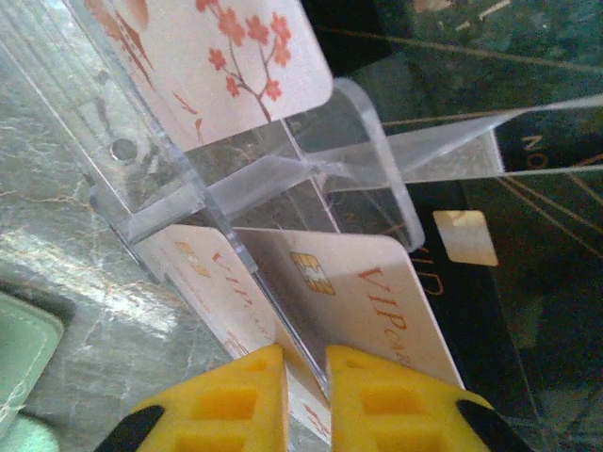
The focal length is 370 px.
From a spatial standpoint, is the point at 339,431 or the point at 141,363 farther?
the point at 141,363

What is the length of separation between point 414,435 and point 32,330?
4.54 inches

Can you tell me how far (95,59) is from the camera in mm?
98

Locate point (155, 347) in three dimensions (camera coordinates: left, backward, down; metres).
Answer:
(0.052, -0.129, 0.044)

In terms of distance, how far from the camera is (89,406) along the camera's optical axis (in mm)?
130

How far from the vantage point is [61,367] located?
12.3cm

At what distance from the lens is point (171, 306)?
12.5 centimetres

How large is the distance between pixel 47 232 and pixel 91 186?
19mm

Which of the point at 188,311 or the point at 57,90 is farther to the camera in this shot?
the point at 188,311

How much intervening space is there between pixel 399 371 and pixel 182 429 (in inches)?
1.66

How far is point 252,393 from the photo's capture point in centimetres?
7.0

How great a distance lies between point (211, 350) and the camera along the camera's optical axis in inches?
5.30

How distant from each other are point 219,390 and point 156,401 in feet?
0.04

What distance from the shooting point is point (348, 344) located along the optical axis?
0.284 feet

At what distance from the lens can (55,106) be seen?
0.326 feet

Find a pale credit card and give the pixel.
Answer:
[377,293]

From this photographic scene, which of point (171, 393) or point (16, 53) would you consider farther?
point (16, 53)

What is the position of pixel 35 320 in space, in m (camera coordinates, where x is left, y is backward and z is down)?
(0.083, -0.112, 0.030)
